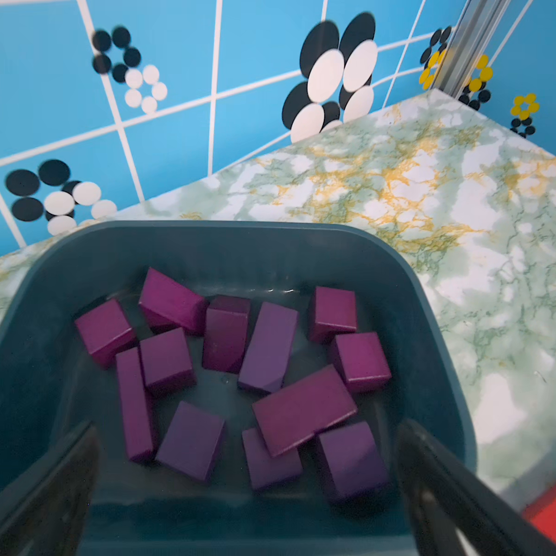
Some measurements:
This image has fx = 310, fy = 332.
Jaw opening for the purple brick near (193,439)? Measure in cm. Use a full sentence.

To grasp the purple brick near (193,439), the gripper must open about 3.1 centimeters.

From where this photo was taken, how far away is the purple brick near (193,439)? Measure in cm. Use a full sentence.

The purple brick near (193,439) appears at a camera distance of 17.3 centimeters.

